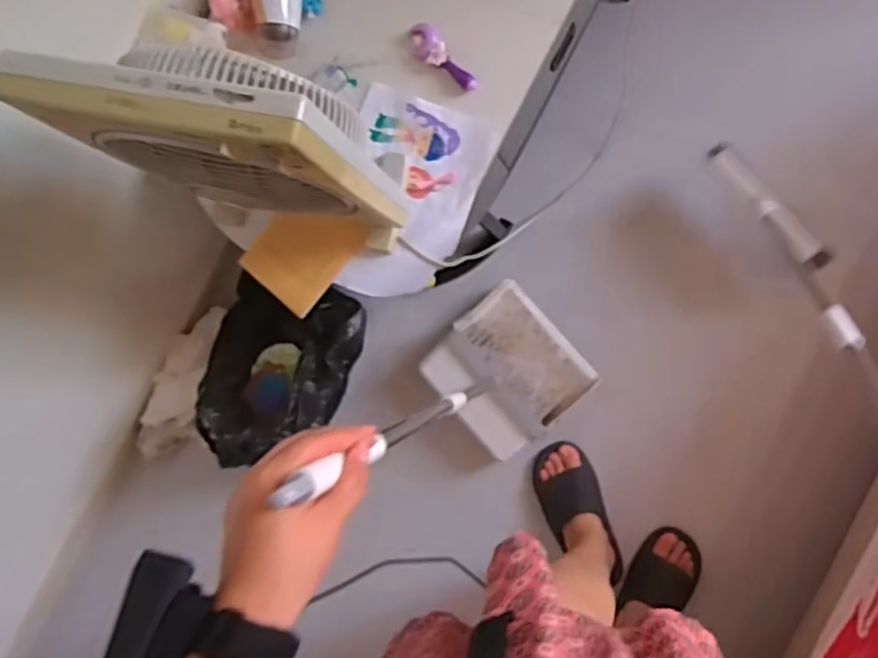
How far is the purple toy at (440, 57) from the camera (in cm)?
98.1
